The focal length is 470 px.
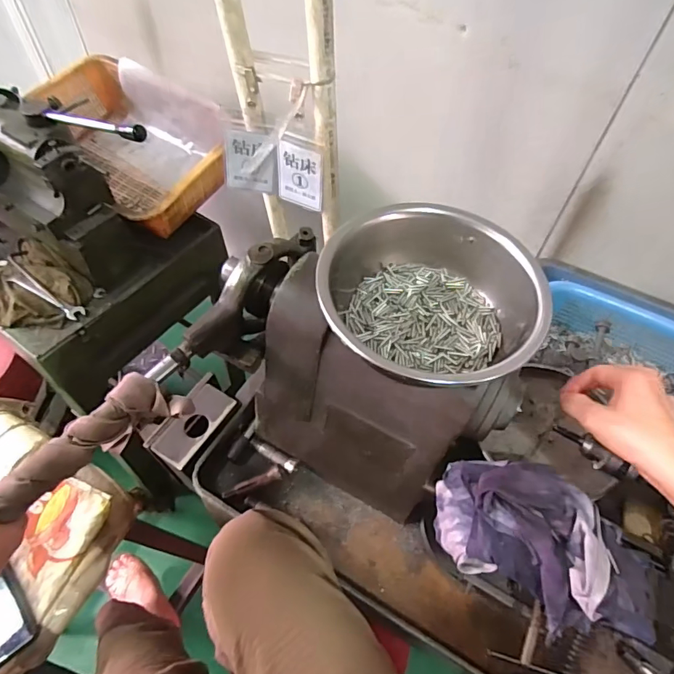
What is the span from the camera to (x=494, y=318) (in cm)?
42.0

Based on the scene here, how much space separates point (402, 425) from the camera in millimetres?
455

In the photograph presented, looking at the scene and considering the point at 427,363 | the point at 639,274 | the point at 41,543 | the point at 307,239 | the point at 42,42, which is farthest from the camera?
the point at 42,42

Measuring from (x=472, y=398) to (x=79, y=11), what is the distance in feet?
4.10

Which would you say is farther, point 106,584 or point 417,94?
point 106,584

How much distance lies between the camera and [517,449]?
0.48 meters

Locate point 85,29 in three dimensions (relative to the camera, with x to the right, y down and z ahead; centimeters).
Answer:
(-58.5, -71.4, 109.8)

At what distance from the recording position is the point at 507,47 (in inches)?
25.04

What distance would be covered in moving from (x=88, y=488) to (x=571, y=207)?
2.634 ft

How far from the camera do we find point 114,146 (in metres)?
0.96

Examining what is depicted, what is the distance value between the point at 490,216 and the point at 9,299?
0.77 metres

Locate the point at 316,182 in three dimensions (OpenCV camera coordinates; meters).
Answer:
(-0.025, -0.193, 0.588)

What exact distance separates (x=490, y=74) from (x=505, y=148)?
107 millimetres

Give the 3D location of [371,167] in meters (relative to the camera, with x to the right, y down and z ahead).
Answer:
(0.061, -0.298, 0.831)

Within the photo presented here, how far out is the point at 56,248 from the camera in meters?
0.75

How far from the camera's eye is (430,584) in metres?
0.56

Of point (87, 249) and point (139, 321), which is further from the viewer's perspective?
point (139, 321)

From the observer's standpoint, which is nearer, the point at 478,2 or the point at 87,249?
the point at 478,2

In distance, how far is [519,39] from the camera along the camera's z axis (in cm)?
62.3

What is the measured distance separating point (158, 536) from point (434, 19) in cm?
91.3

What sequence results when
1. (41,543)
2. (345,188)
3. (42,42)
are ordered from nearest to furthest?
(41,543) < (345,188) < (42,42)

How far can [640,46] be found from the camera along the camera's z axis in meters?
0.56

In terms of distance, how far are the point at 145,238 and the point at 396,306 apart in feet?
1.78
